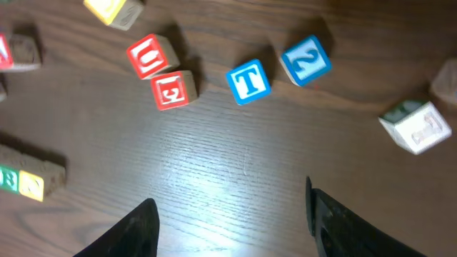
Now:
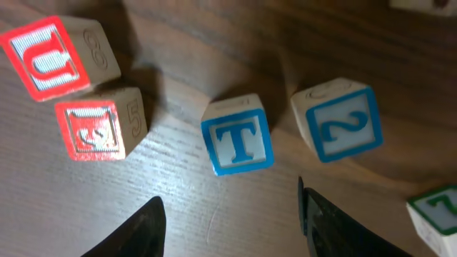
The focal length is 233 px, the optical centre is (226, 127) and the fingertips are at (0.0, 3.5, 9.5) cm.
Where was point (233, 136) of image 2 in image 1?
[245, 78]
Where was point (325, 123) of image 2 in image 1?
[295, 60]
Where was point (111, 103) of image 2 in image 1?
[179, 73]
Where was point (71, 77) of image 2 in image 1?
[158, 62]
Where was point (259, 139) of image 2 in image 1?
[259, 77]
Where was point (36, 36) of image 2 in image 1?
[142, 45]
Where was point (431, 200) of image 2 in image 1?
[392, 110]
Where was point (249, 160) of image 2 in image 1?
[256, 91]
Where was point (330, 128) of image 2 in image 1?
[298, 62]
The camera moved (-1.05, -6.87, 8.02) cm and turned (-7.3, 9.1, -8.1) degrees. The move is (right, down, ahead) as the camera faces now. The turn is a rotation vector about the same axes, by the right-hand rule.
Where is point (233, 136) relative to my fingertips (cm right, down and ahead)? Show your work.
Match in image 1: (245, 78)
Lens distortion: small
Corrected for the turn = (245, 78) rotated by (7.3, -9.1, 8.1) degrees = (217, 47)
Parallax in y = 47 - 136 = -89 px
Pixels from centre = 47 - 127 = -80 px
Depth = (focal length * move down - pixels from centre * move ahead) / parallax = (233 * (-6.87) - (-80) * 8.02) / (-89) = (-1600.71 - (-641.6)) / (-89) = -959.11 / (-89) = 10.8 cm
Right of the camera = (x - centre x) * depth / focal length = (233 - 226) * 10.8 / 233 = 0.3 cm
Down from the camera = (y - centre y) * depth / focal length = (136 - 127) * 10.8 / 233 = 0.4 cm
From the fingertips = (right, down, depth) - fingertips = (0.3, 0.4, 10.8) - (0.0, 3.5, 9.5) = (0.3, -3.1, 1.3) cm
Is that point where the fingertips would close? no
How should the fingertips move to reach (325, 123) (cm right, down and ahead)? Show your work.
Match in image 1: (295, 60)
Lens distortion: small
Corrected for the turn = (295, 60) rotated by (7.3, -9.1, 8.1) degrees = (269, 38)
Parallax in y = 38 - 123 = -85 px
Pixels from centre = 38 - 127 = -89 px
Depth = (focal length * move down - pixels from centre * move ahead) / parallax = (233 * (-6.87) - (-89) * 8.02) / (-85) = (-1600.71 - (-713.78)) / (-85) = -886.93 / (-85) = 10.4 cm
Right of the camera = (x - centre x) * depth / focal length = (325 - 226) * 10.4 / 233 = 4.4 cm
Down from the camera = (y - centre y) * depth / focal length = (123 - 127) * 10.4 / 233 = -0.2 cm
From the fingertips = (right, down, depth) - fingertips = (4.4, -0.2, 10.4) - (0.0, 3.5, 9.5) = (4.4, -3.7, 0.9) cm
Is that point where the fingertips would close? no
